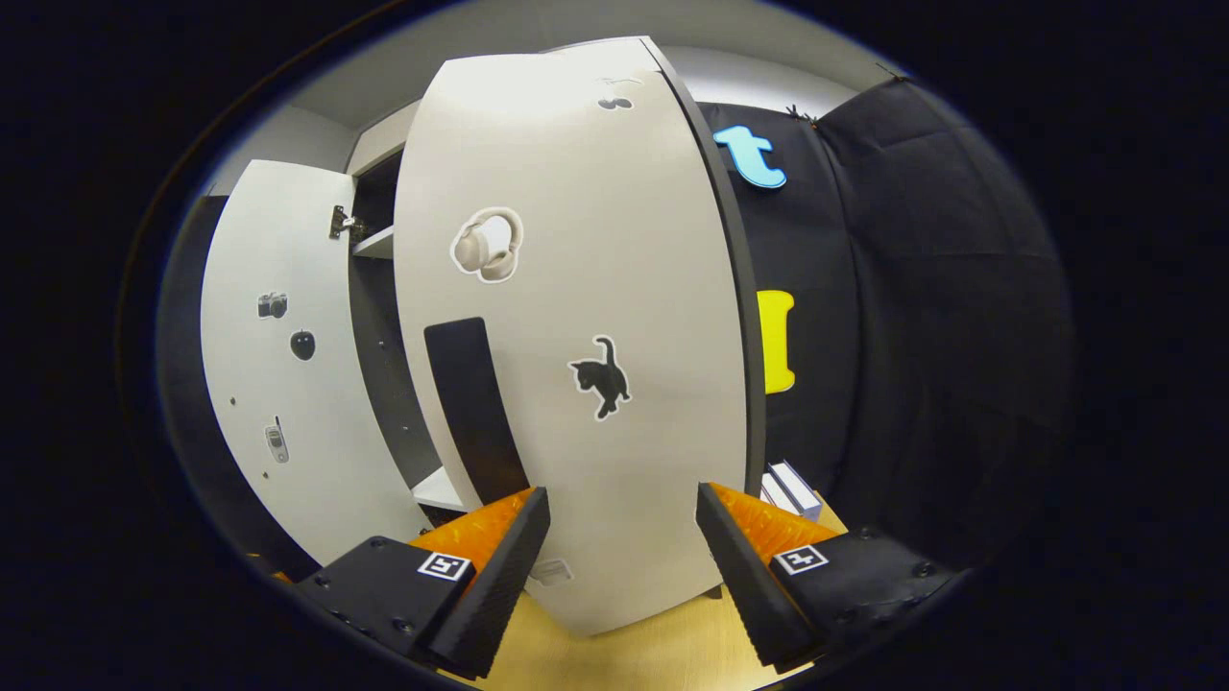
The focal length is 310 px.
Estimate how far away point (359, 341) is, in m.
0.327
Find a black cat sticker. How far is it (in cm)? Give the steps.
Location: (602, 376)
Edge pixels: (578, 388), (621, 369)
Apparent size = sqrt((621 - 578)**2 + (388 - 369)**2) = 47 px
Real size ~ 3.9 cm
Distance = focal length * real size / apparent size = 310 * 3.9 / 47 = 25.7 cm
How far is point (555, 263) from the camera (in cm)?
22.8
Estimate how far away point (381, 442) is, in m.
0.333
